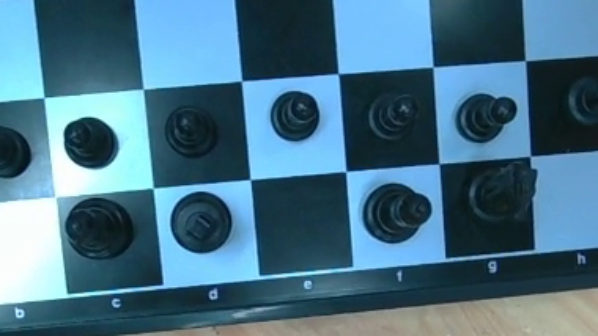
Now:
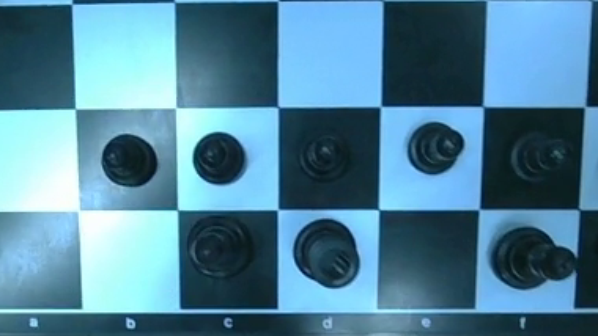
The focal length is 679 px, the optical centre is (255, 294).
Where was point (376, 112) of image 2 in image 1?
[238, 86]
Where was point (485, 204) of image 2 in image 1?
[351, 166]
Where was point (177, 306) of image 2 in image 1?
[64, 292]
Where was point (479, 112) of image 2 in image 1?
[335, 79]
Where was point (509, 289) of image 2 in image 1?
[382, 245]
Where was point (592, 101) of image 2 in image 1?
[439, 61]
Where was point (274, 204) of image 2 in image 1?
[149, 183]
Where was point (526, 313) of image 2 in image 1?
[402, 266]
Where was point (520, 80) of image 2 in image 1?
[370, 47]
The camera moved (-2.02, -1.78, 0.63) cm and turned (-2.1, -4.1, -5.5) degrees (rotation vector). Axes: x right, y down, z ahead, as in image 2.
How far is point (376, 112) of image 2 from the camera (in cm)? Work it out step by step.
Same point in image 1: (238, 86)
Lens distortion: small
Corrected for the turn = (238, 86) rotated by (2.1, 4.1, 5.5) degrees = (308, 60)
Shift in x = 308 − 376 = -68 px
Pixels from centre = 308 − 255 = 53 px
Depth = (focal length × move right − pixels from centre × move ahead) ÷ shift = (679 × (-2.02) − 53 × 0.63) ÷ (-68) = (-1371.58 − 33.39) ÷ (-68) = -1404.97 ÷ (-68) = 20.7 cm
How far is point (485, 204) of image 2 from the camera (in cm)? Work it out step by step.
Same point in image 1: (351, 166)
Lens distortion: small
Corrected for the turn = (351, 166) rotated by (2.1, 4.1, 5.5) degrees = (415, 151)
Shift in x = 415 − 485 = -70 px
Pixels from centre = 415 − 255 = 160 px
Depth = (focal length × move right − pixels from centre × move ahead) ÷ shift = (679 × (-2.02) − 160 × 0.63) ÷ (-70) = (-1371.58 − 100.8) ÷ (-70) = -1472.38 ÷ (-70) = 21.0 cm
